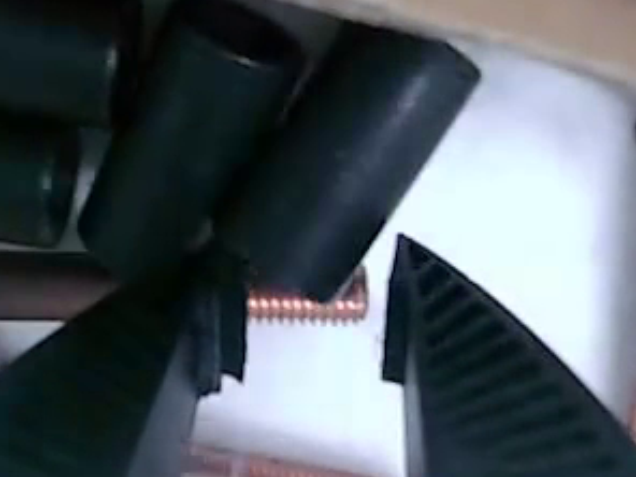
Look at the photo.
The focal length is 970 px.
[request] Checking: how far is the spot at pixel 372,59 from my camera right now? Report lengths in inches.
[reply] 4.5 inches
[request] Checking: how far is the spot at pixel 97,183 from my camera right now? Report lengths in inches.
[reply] 5.0 inches
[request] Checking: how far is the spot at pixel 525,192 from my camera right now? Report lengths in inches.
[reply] 5.2 inches
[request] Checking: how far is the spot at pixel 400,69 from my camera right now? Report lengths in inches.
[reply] 4.4 inches
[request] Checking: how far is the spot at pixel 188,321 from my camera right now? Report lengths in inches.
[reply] 4.8 inches
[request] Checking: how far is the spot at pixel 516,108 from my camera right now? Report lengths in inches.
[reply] 5.0 inches
